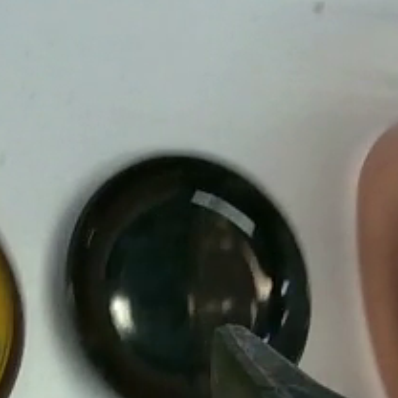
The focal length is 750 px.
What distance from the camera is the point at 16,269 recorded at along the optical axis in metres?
0.375

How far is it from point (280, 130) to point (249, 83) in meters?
0.035

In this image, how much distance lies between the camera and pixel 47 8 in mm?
423

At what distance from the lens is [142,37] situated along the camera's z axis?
45.1cm

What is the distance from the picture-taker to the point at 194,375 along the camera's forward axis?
400 millimetres

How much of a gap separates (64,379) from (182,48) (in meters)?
0.211

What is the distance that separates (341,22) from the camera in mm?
536

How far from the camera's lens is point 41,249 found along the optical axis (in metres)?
0.385

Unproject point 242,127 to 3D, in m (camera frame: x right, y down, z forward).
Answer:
(0.025, -0.043, 0.472)

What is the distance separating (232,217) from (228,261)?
2.6 centimetres

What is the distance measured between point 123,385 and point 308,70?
24.9 centimetres

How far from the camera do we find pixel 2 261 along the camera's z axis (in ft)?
1.187

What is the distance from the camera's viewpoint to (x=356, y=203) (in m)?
0.504

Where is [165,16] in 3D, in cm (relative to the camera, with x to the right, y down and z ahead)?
(-2.2, -10.9, 46.3)

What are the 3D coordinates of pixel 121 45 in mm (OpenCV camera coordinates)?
(-46, -89, 442)

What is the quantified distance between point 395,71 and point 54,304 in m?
0.303

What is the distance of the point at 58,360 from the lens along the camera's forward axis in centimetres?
37.5
